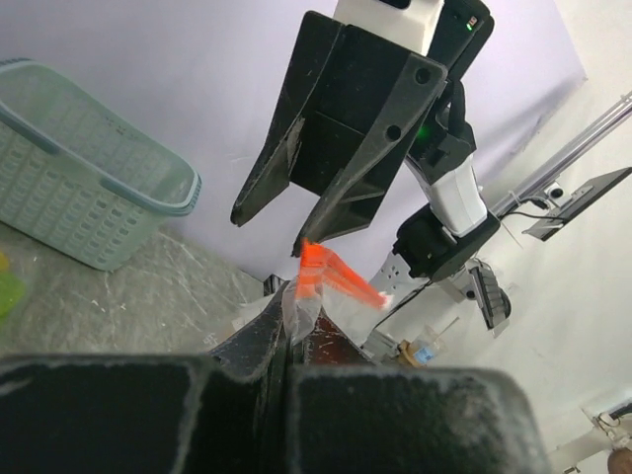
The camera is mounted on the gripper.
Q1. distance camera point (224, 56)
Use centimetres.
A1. 70.3 cm.

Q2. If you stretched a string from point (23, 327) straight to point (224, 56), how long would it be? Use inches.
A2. 21.1 in.

